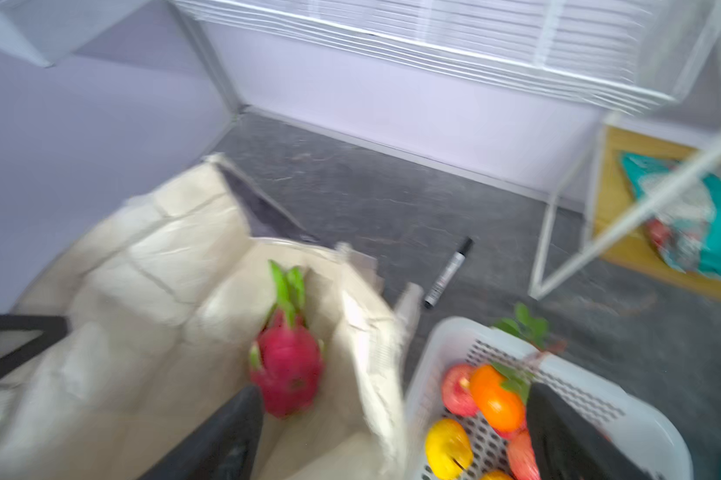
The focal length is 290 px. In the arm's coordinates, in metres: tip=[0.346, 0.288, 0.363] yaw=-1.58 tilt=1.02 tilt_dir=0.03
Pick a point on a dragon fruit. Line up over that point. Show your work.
Dragon fruit: pixel (289, 366)
Where the gripper would land: (401, 416)
Gap right in the image ≈ -0.139 m
Gap up in the image ≈ 0.053 m
Image right, in the arm's axes = (cos(yaw), sin(yaw)) = (cos(-1.58), sin(-1.58)) = (-0.009, -1.000)
Image up, in the arm's axes = (-sin(yaw), cos(yaw)) = (1.000, -0.009)
Move = gap right × image right + gap up × image up = -0.139 × (-0.009, -1.000) + 0.053 × (1.000, -0.009) = (0.054, 0.139) m
Goal = tip + move = (0.346, 0.288) + (0.054, 0.139) = (0.400, 0.427) m
Length of the move = √(0.054² + 0.139²) = 0.149 m
Lined up already (within 0.02 m)? 0.149 ≥ 0.02, so no
